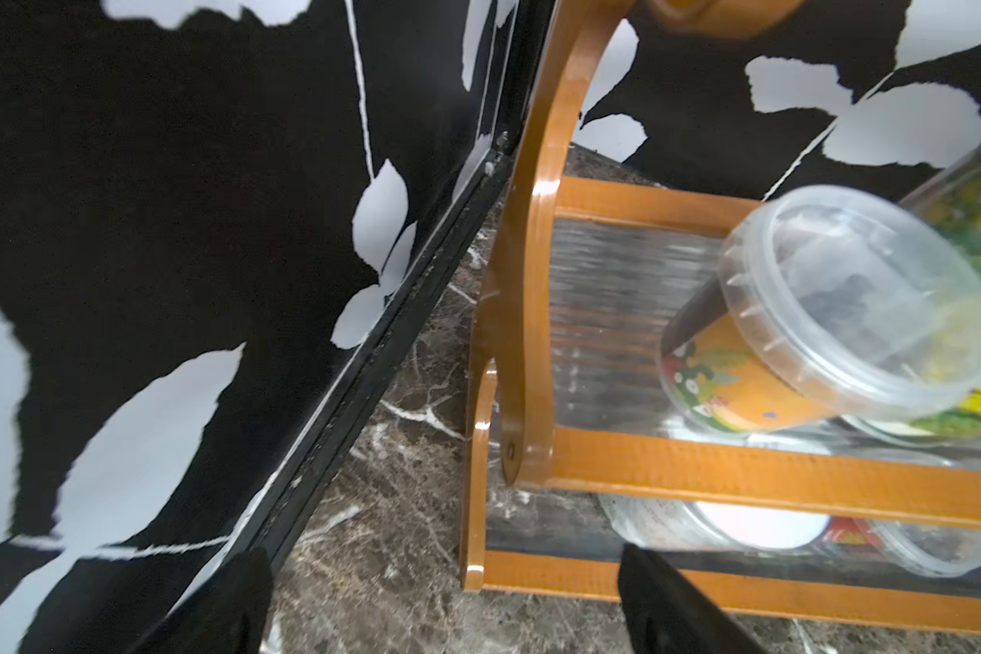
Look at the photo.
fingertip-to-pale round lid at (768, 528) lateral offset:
Right 14.7 cm.
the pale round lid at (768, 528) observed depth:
18.1 cm.
